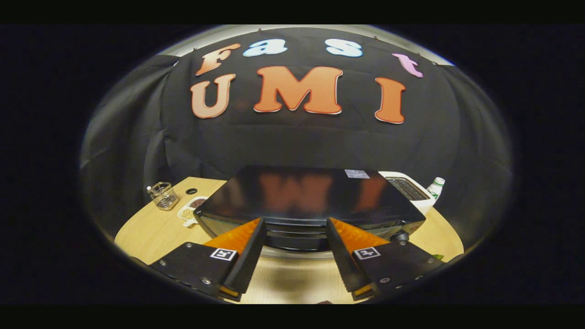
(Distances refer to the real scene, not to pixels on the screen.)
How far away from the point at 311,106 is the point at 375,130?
31.1cm

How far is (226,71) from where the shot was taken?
504 millimetres

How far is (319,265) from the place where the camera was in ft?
0.904

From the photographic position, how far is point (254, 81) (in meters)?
0.531

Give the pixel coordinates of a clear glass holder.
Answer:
(164, 195)

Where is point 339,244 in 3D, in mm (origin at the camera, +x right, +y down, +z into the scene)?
(32, 65, 98)

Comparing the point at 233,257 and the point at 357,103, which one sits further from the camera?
the point at 357,103

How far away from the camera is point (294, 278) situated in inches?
9.52

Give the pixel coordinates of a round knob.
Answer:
(401, 236)

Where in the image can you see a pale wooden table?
[151,229]

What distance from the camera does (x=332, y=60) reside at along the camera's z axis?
1.487 ft

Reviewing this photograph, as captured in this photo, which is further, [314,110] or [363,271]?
[314,110]

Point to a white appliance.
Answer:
(411, 188)

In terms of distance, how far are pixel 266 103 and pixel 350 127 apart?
1.256ft

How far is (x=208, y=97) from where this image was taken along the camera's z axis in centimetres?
57.7

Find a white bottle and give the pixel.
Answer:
[435,188]

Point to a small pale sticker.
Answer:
(357, 173)

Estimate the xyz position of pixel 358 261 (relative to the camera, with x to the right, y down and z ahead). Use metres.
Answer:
(0.035, 0.059, 0.065)

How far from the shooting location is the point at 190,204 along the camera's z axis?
50.8cm

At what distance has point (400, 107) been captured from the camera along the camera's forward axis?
517mm

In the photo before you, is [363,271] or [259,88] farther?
[259,88]

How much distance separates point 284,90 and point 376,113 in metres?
0.415

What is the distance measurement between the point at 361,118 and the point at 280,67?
432 mm
